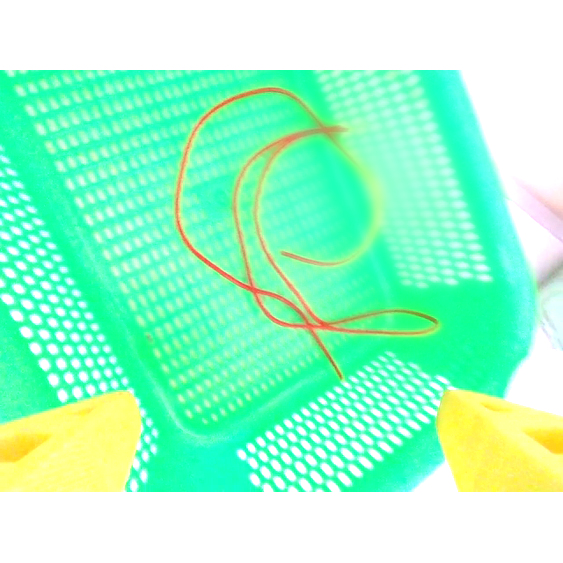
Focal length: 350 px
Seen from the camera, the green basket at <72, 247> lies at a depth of 0.200 metres.
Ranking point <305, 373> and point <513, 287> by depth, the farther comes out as point <305, 373>.
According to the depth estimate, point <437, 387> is 0.220 metres from the camera.
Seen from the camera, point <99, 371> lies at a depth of 0.176 metres.
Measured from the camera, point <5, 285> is 0.134 metres away.
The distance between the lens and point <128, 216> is 0.217 metres.
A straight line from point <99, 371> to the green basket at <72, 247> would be 0.076 metres long.
